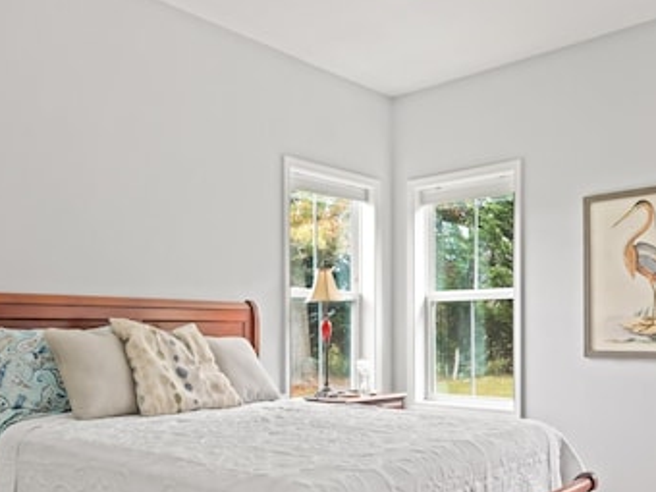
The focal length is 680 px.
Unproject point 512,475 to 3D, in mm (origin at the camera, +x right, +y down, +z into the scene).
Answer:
(638, 793, 2242)

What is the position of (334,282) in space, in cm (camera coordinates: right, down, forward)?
(5, 25, 457)

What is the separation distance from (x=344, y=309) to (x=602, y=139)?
2.05 metres

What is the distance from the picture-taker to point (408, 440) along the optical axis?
215cm

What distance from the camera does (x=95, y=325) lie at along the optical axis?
333 cm

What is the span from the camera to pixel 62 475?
2223 mm

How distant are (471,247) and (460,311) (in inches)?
18.2

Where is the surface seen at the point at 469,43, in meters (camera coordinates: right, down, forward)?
(0.87, -1.22, 4.25)

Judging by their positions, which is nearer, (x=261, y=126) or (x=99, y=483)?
(x=99, y=483)

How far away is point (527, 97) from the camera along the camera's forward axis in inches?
175

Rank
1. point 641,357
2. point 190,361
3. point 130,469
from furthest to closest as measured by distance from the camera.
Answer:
point 641,357
point 190,361
point 130,469

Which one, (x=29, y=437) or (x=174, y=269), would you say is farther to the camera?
(x=174, y=269)

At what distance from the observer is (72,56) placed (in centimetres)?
350

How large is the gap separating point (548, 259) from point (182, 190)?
226 centimetres

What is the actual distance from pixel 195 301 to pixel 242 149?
99 cm

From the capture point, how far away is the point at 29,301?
311 cm

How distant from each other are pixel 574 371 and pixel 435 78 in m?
2.23

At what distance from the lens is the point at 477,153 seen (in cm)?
469

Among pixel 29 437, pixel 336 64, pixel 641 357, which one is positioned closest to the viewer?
pixel 29 437

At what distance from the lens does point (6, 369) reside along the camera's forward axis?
110 inches

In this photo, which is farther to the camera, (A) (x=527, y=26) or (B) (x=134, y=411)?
(A) (x=527, y=26)

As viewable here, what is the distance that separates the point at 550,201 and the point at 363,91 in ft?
5.34

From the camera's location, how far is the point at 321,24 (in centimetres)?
408
